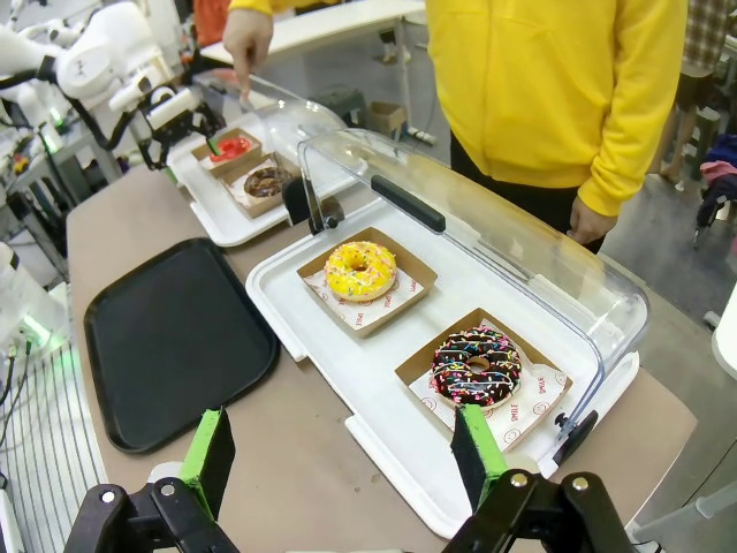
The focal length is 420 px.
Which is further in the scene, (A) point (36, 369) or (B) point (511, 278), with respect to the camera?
(A) point (36, 369)

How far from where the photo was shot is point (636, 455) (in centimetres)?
34.6

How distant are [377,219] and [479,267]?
18.7 centimetres

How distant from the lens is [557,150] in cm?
53.5

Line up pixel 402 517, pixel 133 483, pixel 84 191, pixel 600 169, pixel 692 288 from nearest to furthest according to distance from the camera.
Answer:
1. pixel 402 517
2. pixel 133 483
3. pixel 600 169
4. pixel 692 288
5. pixel 84 191

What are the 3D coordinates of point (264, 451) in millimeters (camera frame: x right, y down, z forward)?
(-114, 180, 418)

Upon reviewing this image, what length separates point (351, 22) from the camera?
1.451m

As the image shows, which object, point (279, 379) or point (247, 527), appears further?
point (279, 379)

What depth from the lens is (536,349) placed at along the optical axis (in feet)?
1.391

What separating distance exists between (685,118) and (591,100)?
5.408 ft

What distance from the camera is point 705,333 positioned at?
44.04 inches

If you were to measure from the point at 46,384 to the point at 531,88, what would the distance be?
104.0 cm

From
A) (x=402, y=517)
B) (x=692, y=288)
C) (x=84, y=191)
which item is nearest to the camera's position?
(x=402, y=517)

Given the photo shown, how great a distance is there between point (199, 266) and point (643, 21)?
72.5 cm

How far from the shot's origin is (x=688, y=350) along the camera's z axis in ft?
3.589

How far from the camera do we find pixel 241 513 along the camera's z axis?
37.2 cm

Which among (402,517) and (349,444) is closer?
(402,517)

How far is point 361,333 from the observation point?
0.484m

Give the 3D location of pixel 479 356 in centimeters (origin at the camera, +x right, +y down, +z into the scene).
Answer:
(11.5, 7.5, 42.1)

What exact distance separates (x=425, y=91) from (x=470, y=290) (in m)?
2.337

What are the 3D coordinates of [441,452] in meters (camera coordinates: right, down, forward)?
(0.072, 0.167, 0.390)

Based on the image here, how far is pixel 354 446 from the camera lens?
0.412m

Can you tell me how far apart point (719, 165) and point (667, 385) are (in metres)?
0.817
